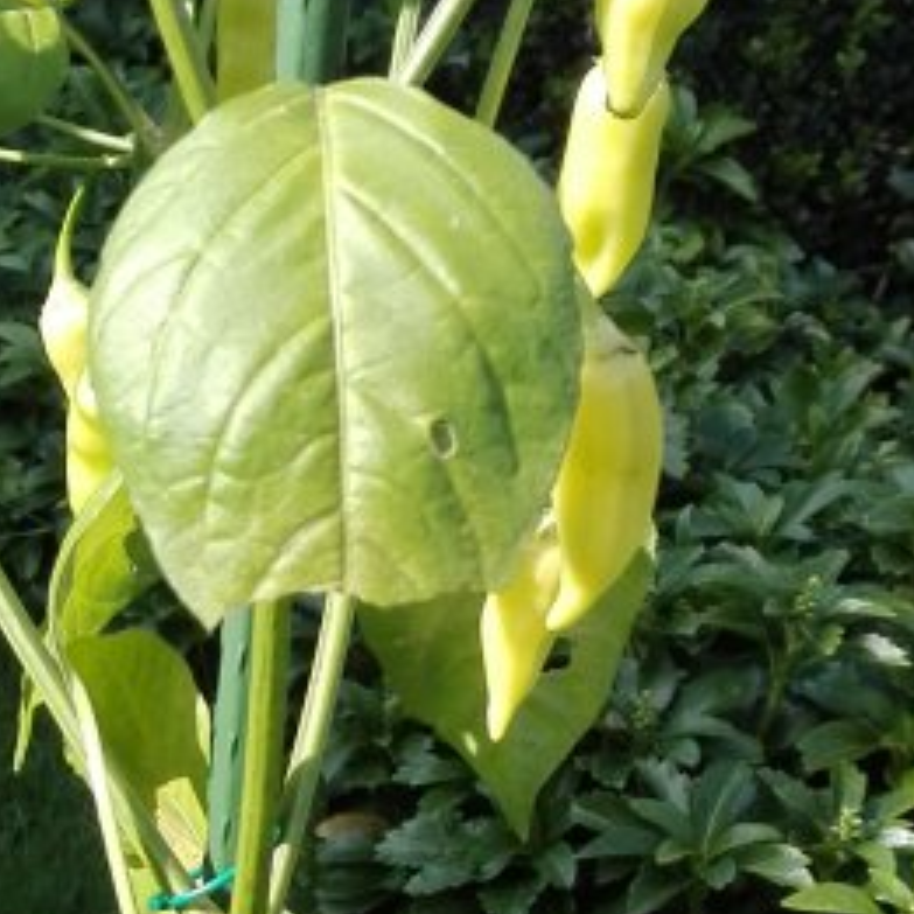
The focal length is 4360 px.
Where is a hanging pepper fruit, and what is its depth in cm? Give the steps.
Position in the image: (607, 474)
Edges: (572, 628), (625, 334)
Size in pixels = sqrt((625 - 572)^2 + (628 - 334)^2) = 299 px
True size ≈ 6.3 cm
Depth = focal length * true size / size in pixels = 4360 * 6.3 / 299 = 91.9 cm
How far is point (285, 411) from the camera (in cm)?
79.8
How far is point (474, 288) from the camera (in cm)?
80.3
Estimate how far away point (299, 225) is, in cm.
81.2
